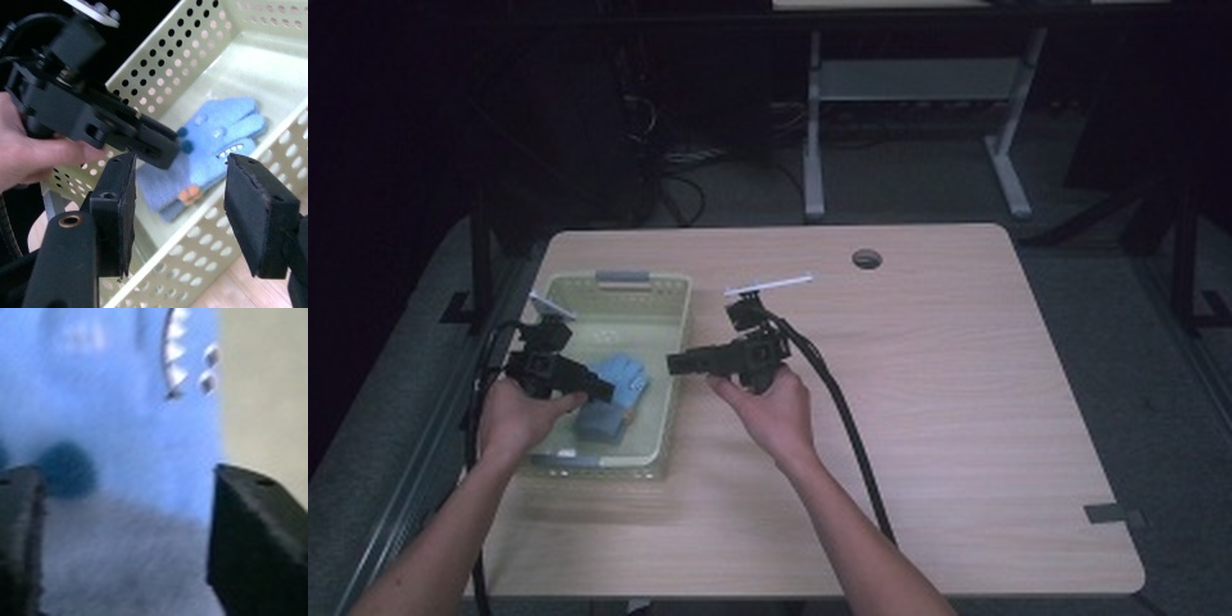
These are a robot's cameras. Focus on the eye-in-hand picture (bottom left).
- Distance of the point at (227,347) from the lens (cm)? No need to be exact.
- 17 cm.
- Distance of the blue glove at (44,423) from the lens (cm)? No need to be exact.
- 11 cm.
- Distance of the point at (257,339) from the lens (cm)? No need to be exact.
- 18 cm.
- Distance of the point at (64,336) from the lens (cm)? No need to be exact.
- 11 cm.
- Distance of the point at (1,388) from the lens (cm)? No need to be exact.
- 10 cm.
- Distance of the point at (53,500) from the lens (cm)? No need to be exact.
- 10 cm.
